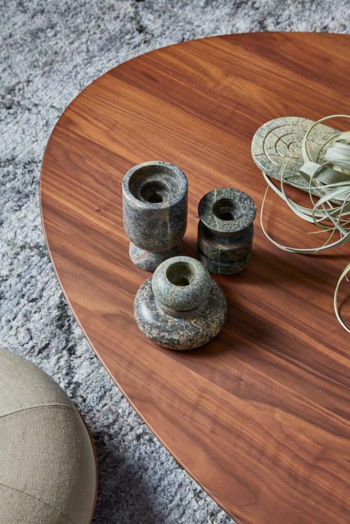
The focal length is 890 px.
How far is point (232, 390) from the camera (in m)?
1.045
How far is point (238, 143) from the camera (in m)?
1.270
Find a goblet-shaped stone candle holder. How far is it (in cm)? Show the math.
Pixel: (154, 212)
Edge pixels: (152, 270), (156, 161)
Apparent size = √((156 − 152)² + (270 − 161)²) = 109 px
True size ≈ 13.2 cm
Depth = focal length × true size ÷ apparent size = 890 × 13.2 ÷ 109 = 107.8 cm
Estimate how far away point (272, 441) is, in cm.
101.1
